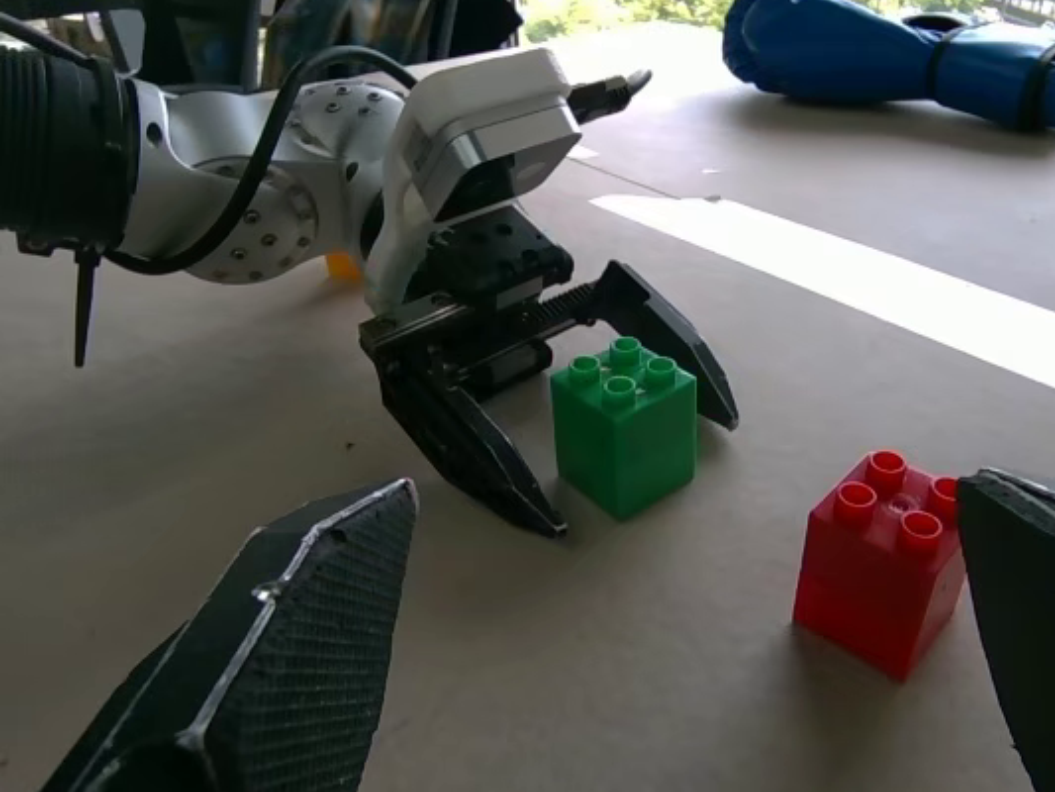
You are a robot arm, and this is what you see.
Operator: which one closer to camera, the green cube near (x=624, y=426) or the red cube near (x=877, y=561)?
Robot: red cube
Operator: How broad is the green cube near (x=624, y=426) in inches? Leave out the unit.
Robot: 1.7
